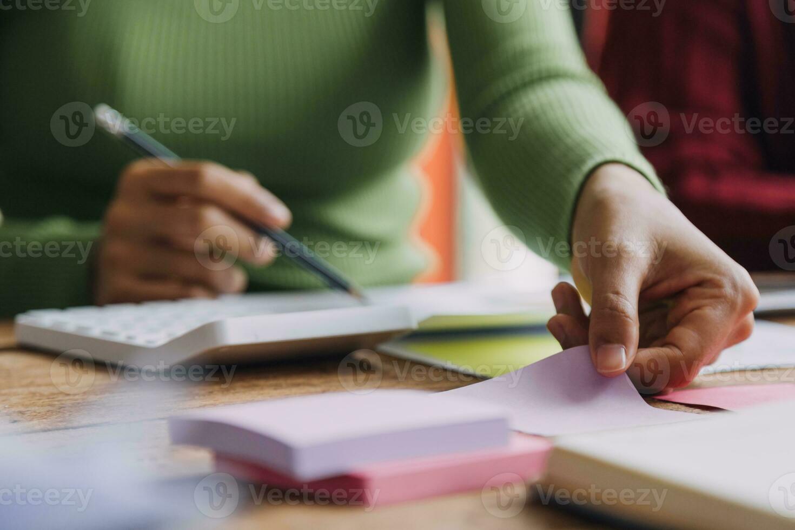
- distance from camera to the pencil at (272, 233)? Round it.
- 61 cm or so.
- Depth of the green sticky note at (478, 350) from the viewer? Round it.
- The green sticky note at (478, 350) sits about 50 cm away.
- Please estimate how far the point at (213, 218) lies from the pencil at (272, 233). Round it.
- Around 4 cm, point to point.
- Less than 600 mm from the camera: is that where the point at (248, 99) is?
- No.
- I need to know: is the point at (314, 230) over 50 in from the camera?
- No.
